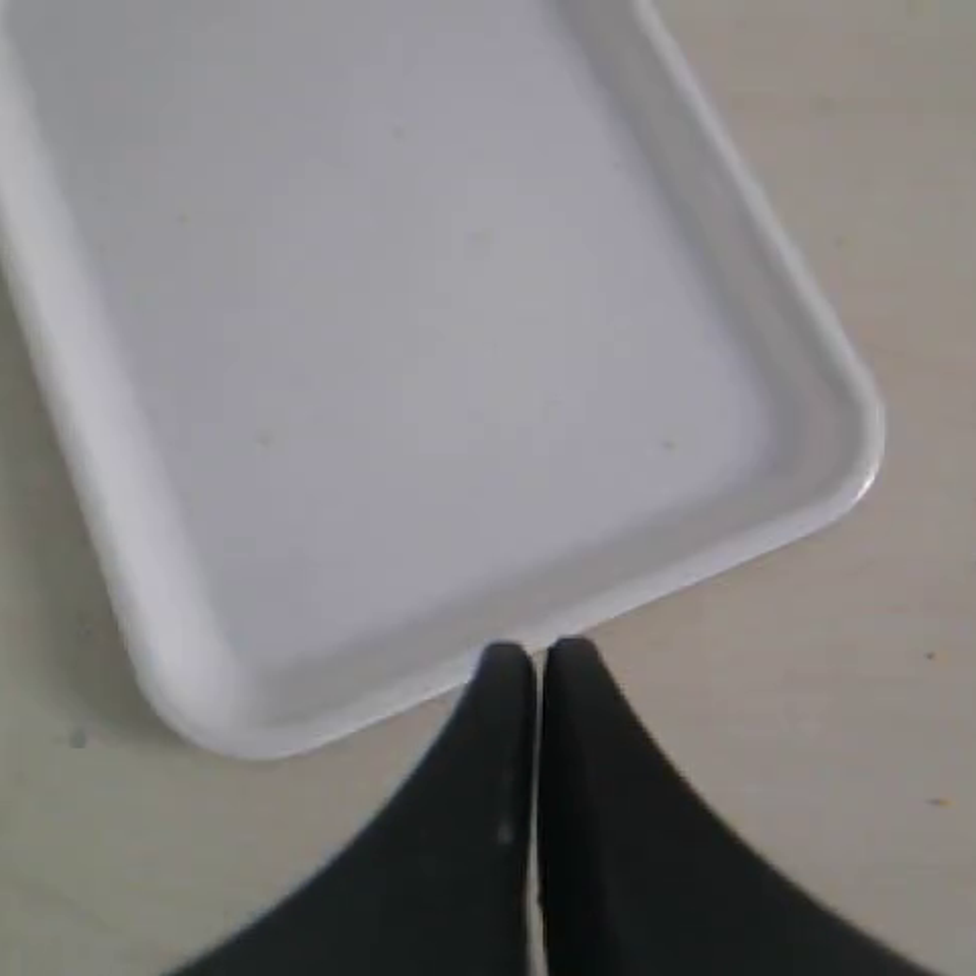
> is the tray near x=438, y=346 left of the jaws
Yes.
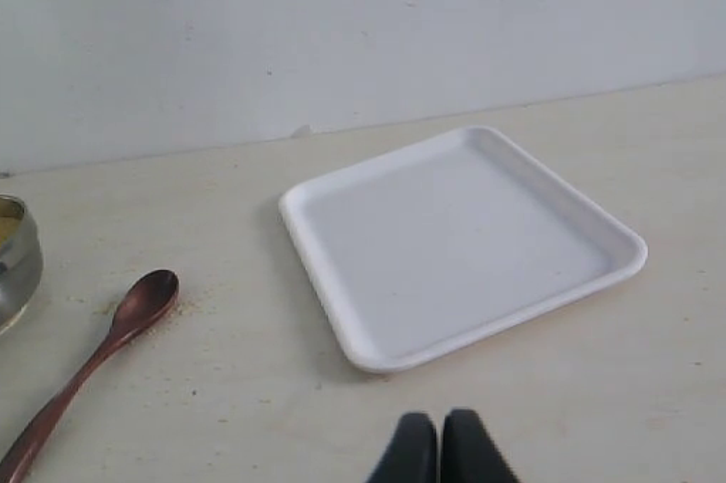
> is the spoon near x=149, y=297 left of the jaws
Yes.
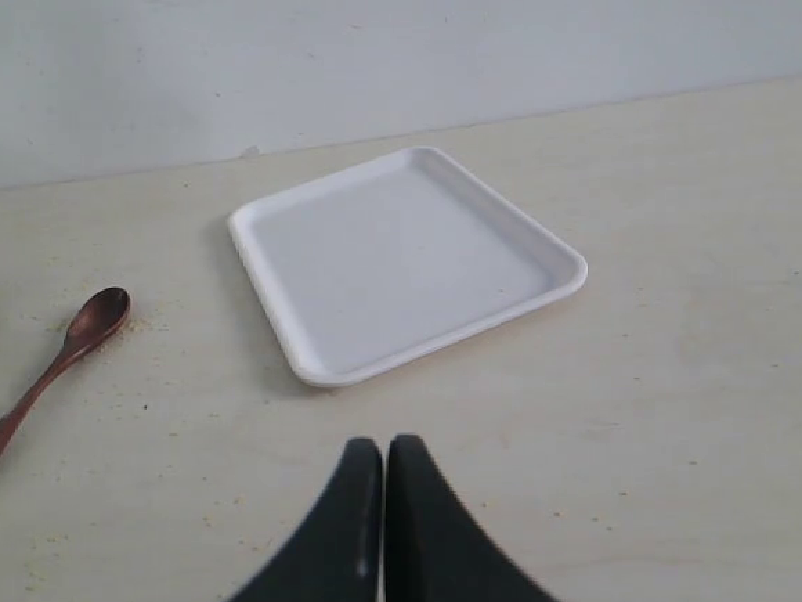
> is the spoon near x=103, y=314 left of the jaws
Yes.
